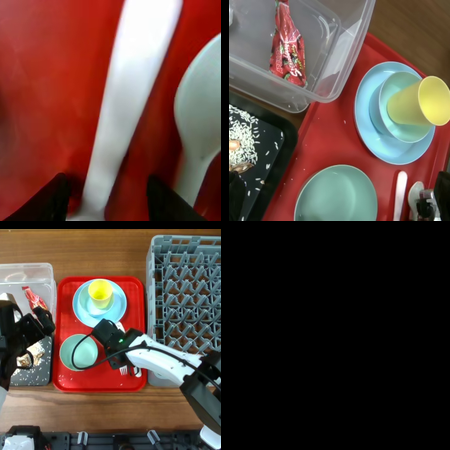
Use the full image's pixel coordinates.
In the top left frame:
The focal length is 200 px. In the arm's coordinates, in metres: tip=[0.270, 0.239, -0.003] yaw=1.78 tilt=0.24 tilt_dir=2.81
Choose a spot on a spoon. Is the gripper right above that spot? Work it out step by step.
Spoon: pixel (218, 91)
Going straight down, the gripper lands at: (106, 182)
Error right in the picture ≈ 0.050 m
Error up in the picture ≈ 0.043 m
Picture right, in the arm's axes = (cos(yaw), sin(yaw)) = (cos(1.78), sin(1.78)) = (-0.208, 0.978)
Picture up, in the arm's axes = (-sin(yaw), cos(yaw)) = (-0.978, -0.208)
Move = error right × picture right + error up × picture up = 0.050 × (-0.208, 0.978) + 0.043 × (-0.978, -0.208) = (-0.052, 0.040) m
Goal = tip + move = (0.270, 0.239) + (-0.052, 0.040) = (0.218, 0.279) m
Length of the move = √((-0.052)² + 0.040²) = 0.066 m
Lined up (within 0.02 m)? 0.066 ≥ 0.02, so no
